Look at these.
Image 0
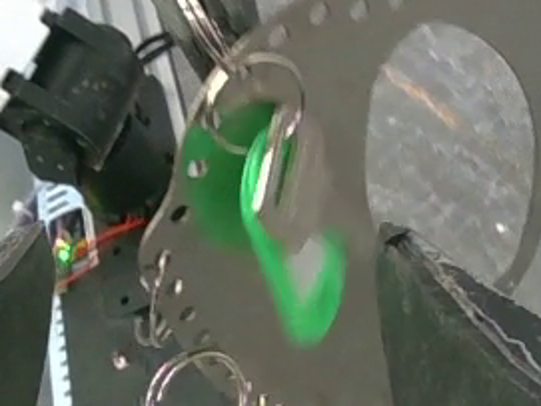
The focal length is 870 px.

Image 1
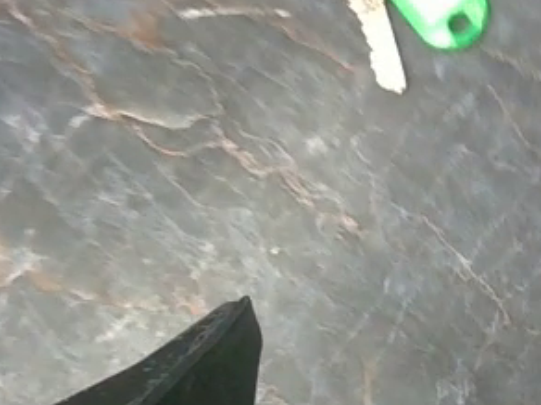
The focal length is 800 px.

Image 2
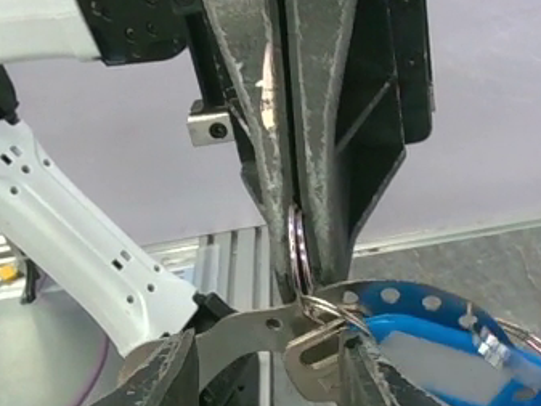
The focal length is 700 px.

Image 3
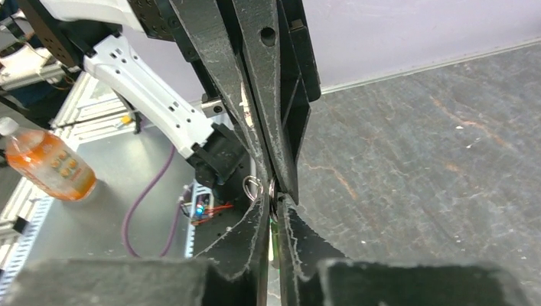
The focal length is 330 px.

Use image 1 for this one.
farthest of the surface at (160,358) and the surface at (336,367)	the surface at (336,367)
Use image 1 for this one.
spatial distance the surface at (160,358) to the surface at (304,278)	11.6 centimeters
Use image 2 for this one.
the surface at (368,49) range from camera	19.3 centimeters
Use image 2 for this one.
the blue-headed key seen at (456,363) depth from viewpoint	14.6 centimeters
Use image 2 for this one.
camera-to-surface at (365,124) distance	20.5 centimeters
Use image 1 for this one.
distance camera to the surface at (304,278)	23.1 centimeters
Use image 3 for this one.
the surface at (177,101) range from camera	49.4 centimeters
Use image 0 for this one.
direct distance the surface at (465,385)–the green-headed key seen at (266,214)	6.4 centimeters
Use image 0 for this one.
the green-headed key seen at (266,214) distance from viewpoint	15.6 centimeters
